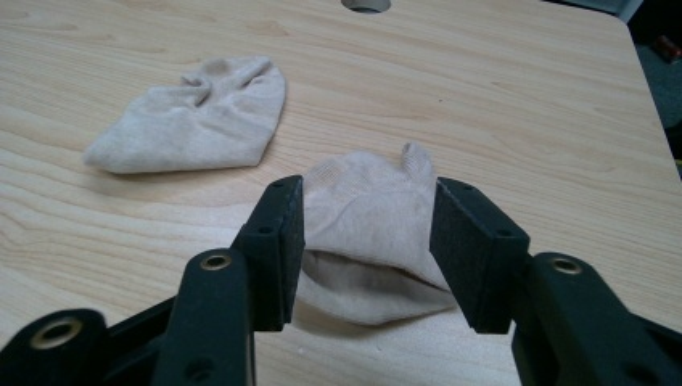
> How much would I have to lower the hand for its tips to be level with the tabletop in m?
0.063 metres
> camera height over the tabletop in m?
0.156 metres
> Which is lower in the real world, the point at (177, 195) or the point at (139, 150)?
the point at (177, 195)
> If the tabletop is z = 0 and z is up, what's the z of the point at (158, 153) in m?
0.019 metres
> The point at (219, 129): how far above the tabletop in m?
0.015 metres
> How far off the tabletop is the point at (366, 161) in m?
0.015 metres
